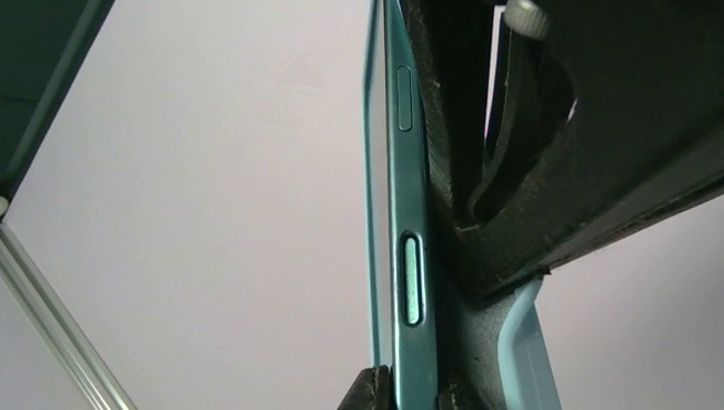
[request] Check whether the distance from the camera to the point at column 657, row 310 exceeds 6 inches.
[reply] yes
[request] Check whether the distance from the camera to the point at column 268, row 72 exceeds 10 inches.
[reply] yes
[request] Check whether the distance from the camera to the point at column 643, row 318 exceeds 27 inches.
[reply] no
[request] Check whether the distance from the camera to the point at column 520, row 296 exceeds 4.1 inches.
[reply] no
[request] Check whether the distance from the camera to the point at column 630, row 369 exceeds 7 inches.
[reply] yes
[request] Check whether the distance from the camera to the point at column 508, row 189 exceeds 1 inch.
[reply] yes
